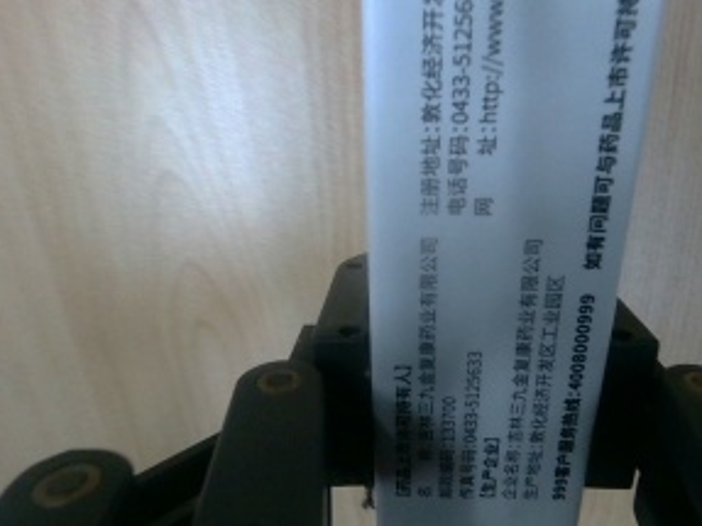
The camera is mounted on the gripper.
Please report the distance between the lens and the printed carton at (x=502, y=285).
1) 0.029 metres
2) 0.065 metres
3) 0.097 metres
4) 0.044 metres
2)
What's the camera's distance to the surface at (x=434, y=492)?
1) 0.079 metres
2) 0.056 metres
1)
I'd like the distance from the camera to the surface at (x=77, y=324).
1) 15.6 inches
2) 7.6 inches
2)
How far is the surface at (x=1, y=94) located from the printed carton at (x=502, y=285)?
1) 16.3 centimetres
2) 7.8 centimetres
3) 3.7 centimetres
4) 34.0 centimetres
1)
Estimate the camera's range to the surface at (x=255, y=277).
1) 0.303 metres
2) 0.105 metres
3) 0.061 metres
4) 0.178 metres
4)
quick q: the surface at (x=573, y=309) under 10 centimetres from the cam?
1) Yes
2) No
1)
